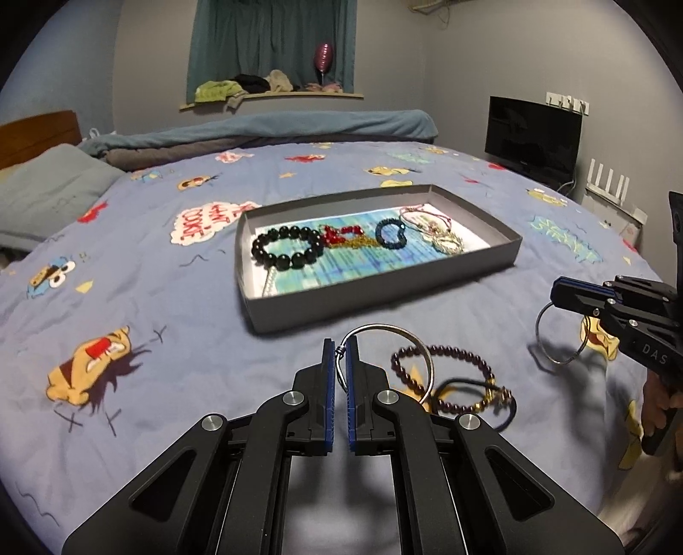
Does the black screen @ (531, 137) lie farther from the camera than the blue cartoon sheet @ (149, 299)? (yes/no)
yes

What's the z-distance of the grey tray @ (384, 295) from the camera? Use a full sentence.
The grey tray @ (384, 295) has a depth from the camera of 21.1 cm.

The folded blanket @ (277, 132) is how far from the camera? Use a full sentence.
From the look of it, the folded blanket @ (277, 132) is 101.4 cm from the camera.

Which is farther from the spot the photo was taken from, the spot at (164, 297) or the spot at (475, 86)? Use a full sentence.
Between the spot at (164, 297) and the spot at (475, 86), the more distant from the lens is the spot at (475, 86).

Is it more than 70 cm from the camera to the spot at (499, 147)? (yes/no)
yes

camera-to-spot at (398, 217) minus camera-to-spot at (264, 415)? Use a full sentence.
The camera's distance to the spot at (398, 217) is greater than its distance to the spot at (264, 415) by 29.3 cm.

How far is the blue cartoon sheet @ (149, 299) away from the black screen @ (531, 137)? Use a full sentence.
The 3D distance between the blue cartoon sheet @ (149, 299) and the black screen @ (531, 137) comes to 185.9 cm.

